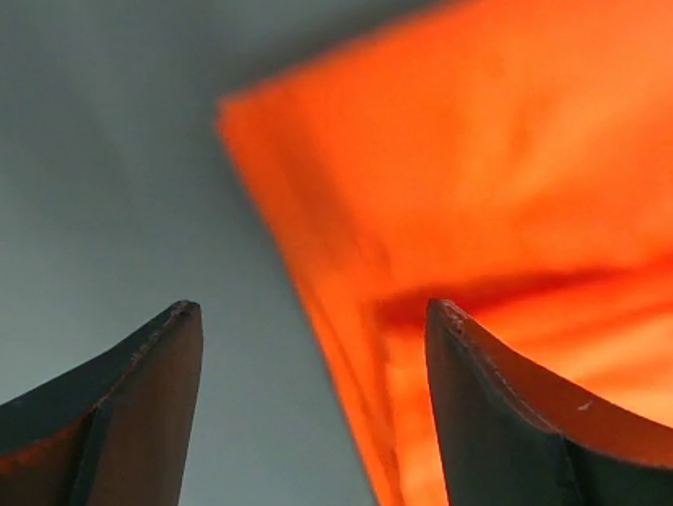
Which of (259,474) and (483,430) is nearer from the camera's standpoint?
(483,430)

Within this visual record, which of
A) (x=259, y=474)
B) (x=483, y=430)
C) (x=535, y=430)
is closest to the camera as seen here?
(x=535, y=430)

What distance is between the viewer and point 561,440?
7.2 centimetres

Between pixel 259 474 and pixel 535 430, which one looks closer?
pixel 535 430

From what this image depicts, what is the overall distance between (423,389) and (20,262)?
0.381 ft

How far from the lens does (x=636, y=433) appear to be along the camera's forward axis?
0.08 meters

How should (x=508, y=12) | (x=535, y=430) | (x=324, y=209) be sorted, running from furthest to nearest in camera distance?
1. (x=324, y=209)
2. (x=508, y=12)
3. (x=535, y=430)

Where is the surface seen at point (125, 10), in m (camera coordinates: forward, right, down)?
(0.139, -0.048, -0.055)

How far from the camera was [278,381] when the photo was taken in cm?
19.5

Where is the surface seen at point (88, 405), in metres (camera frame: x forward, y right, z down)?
(0.085, -0.034, 0.021)

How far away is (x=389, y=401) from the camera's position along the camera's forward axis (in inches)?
7.26

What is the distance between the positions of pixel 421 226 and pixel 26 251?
4.15 inches

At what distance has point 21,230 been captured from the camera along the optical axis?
16.4 cm

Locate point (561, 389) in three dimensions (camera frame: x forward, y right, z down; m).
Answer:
(0.093, 0.032, 0.020)

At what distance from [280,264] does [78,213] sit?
5.5 centimetres

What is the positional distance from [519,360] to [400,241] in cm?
6.4

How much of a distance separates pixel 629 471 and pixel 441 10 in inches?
4.55

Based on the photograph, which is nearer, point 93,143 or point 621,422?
point 621,422

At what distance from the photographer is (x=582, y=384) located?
0.579 ft

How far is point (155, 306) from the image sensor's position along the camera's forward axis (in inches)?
7.02

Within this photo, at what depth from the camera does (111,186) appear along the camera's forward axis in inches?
6.29

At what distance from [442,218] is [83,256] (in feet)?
0.32

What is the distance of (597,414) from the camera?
0.275 ft
